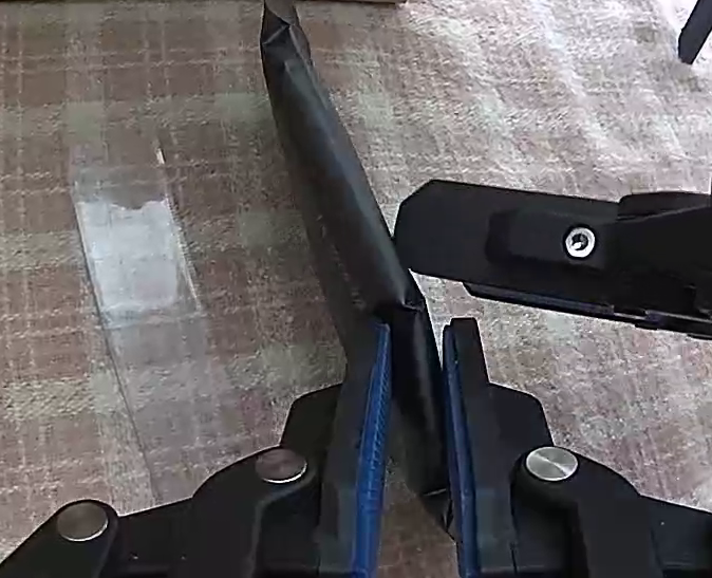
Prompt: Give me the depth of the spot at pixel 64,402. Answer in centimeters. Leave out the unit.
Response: 15.0

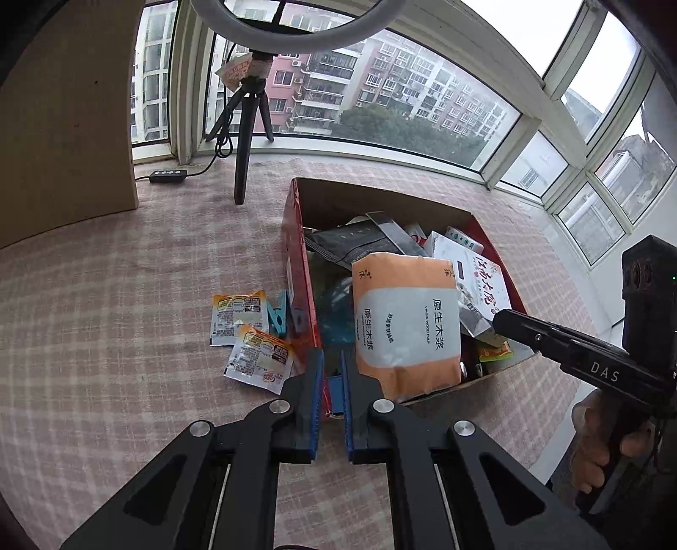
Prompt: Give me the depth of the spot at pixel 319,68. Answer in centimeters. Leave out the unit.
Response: 35.6

